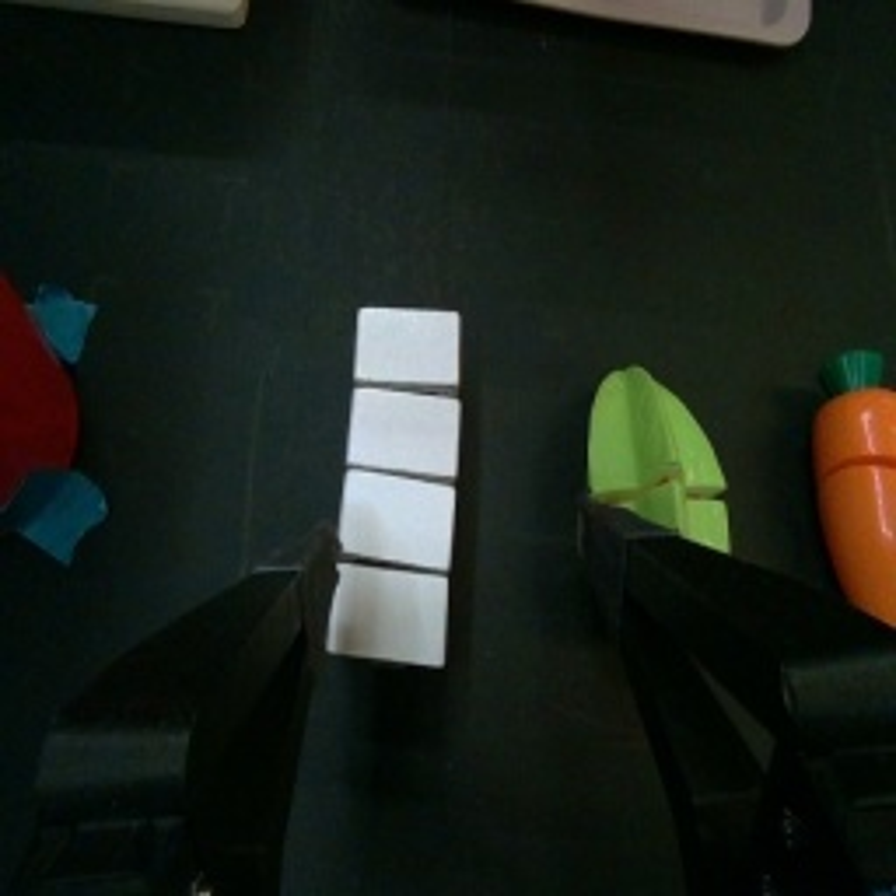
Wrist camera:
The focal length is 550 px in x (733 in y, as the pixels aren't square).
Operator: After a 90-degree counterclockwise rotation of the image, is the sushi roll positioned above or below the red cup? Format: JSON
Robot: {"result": "above"}
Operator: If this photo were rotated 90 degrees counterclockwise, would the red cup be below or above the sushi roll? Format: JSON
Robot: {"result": "below"}
